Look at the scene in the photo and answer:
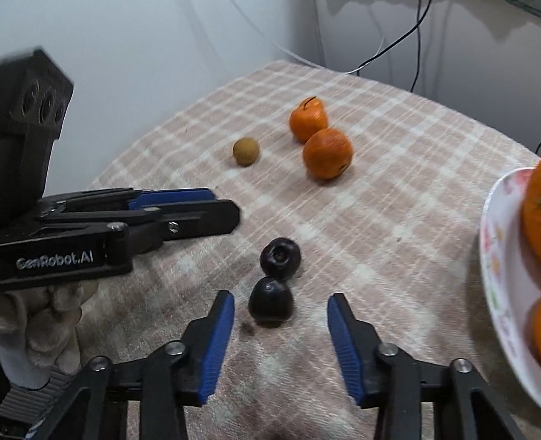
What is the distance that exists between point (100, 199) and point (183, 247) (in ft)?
0.243

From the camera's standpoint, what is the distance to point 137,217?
103 millimetres

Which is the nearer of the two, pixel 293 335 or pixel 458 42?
pixel 293 335

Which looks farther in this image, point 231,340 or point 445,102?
point 445,102

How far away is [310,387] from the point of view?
0.371 ft

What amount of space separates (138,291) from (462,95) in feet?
1.685

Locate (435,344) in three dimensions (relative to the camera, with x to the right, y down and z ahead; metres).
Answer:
(0.088, 0.066, 0.108)

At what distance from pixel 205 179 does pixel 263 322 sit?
146 mm

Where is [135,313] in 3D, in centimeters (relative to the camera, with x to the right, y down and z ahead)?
(-9.8, 6.7, 16.4)

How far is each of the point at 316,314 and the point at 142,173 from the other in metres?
0.247

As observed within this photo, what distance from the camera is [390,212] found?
17.1 cm

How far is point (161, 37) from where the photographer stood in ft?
0.937

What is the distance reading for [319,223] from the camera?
0.588ft

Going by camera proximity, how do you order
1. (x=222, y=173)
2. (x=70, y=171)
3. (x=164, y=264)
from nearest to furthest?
(x=164, y=264) → (x=222, y=173) → (x=70, y=171)

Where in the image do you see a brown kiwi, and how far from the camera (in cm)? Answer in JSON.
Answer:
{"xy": [246, 151], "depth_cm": 23.1}

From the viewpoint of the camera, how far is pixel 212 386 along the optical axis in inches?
2.73

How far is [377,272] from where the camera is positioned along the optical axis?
0.146 metres

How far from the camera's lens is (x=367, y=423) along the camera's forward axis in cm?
9.3
